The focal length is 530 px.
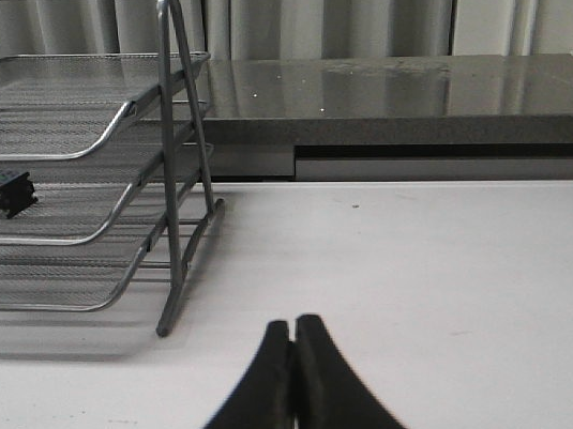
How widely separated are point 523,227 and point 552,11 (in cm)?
80.7

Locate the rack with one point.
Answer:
(111, 140)

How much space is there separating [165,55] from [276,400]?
41.4cm

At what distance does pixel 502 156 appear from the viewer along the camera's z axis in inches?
28.42

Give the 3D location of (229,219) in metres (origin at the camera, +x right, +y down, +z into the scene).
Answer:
(-0.070, 0.007, 0.645)

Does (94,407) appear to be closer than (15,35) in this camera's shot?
Yes

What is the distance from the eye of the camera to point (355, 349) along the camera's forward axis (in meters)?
0.418

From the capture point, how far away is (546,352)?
0.408m

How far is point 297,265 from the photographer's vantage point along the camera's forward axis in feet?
1.772

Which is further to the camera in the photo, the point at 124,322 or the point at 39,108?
the point at 39,108

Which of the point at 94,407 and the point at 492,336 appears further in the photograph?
the point at 492,336

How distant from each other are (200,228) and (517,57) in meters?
0.926

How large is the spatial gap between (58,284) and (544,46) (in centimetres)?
116.4

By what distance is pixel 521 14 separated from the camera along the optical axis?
1.183 metres

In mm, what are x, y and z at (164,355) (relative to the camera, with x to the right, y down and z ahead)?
(-96, 111, 418)

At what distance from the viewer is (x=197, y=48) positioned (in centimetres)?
129.8

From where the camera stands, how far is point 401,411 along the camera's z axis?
357mm

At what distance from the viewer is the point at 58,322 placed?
463 mm
